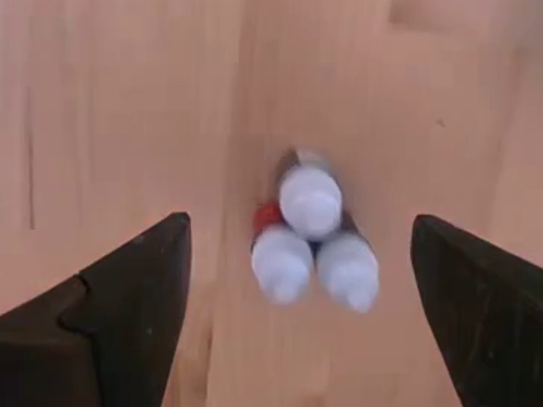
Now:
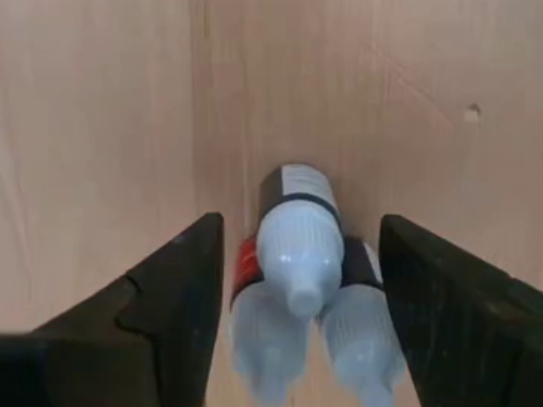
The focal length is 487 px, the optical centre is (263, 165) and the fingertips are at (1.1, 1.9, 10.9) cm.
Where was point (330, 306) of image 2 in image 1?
[330, 240]
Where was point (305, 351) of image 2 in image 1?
[308, 266]
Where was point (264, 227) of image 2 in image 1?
[284, 185]
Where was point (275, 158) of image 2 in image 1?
[290, 142]
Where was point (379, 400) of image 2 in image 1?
[362, 300]
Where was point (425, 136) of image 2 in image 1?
[403, 139]
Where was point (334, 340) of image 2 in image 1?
[330, 263]
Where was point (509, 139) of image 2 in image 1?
[463, 147]
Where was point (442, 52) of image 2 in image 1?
[420, 80]
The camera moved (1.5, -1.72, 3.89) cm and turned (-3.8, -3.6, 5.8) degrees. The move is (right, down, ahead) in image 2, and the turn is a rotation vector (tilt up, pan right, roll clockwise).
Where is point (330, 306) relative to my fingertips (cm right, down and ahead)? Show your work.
Same point in image 1: (330, 240)
Lens distortion: small
Without the rotation = (330, 240) rotated by (3.8, 3.6, -5.8) degrees = (366, 199)
Disparity in y = 199 − 306 = -107 px
Pixels from centre = 199 − 165 = 34 px
Depth = (focal length × move down − pixels from centre × move ahead) ÷ disparity = (487 × (-1.72) − 34 × 3.89) ÷ (-107) = (-837.64 − 132.26) ÷ (-107) = -969.9 ÷ (-107) = 9.1 cm
Right of the camera = (x − centre x) × depth ÷ focal length = (330 − 263) × 9.1 ÷ 487 = 1.3 cm
Down from the camera = (y − centre y) × depth ÷ focal length = (306 − 165) × 9.1 ÷ 487 = 2.6 cm
From the fingertips = (right, down, depth) − fingertips = (1.3, 2.6, 9.1) − (1.1, 1.9, 10.9) = (0.2, 0.7, -1.8) cm
If I closed now, would that point be between the fingertips? yes
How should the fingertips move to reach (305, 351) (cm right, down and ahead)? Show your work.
Same point in image 1: (308, 266)
Lens distortion: small
Without the rotation = (308, 266) rotated by (3.8, 3.6, -5.8) degrees = (347, 227)
Disparity in y = 227 − 351 = -124 px
Pixels from centre = 227 − 165 = 62 px
Depth = (focal length × move down − pixels from centre × move ahead) ÷ disparity = (487 × (-1.72) − 62 × 3.89) ÷ (-124) = (-837.64 − 241.18) ÷ (-124) = -1078.82 ÷ (-124) = 8.7 cm
Right of the camera = (x − centre x) × depth ÷ focal length = (305 − 263) × 8.7 ÷ 487 = 0.8 cm
Down from the camera = (y − centre y) × depth ÷ focal length = (351 − 165) × 8.7 ÷ 487 = 3.3 cm
From the fingertips = (right, down, depth) − fingertips = (0.8, 3.3, 8.7) − (1.1, 1.9, 10.9) = (-0.3, 1.4, -2.2) cm
If I closed now, would that point be between the fingertips? maybe
